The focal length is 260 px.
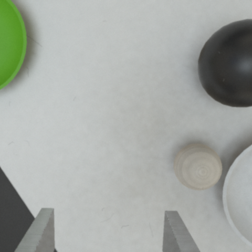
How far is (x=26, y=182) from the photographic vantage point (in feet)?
0.849

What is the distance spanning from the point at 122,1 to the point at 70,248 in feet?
0.808

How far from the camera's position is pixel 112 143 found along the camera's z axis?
253 millimetres

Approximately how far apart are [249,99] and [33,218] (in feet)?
3.463

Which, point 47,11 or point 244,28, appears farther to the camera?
point 47,11

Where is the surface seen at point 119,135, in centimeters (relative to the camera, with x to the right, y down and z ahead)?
(-0.6, 0.9, 25.2)

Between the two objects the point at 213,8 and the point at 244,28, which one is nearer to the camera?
the point at 244,28

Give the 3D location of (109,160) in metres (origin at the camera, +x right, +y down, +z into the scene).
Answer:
(-0.016, 0.034, 0.254)

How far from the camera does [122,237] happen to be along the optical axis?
0.848 feet

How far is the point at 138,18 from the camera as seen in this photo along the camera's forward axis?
0.244 metres

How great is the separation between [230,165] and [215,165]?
1.75 inches

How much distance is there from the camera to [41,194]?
0.259 metres

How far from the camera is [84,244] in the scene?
0.261 metres

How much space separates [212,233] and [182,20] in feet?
0.660

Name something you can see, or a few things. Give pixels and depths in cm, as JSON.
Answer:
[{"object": "ball", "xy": [197, 167], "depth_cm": 21.2}]

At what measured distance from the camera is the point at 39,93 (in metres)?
0.252

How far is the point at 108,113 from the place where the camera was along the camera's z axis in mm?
251
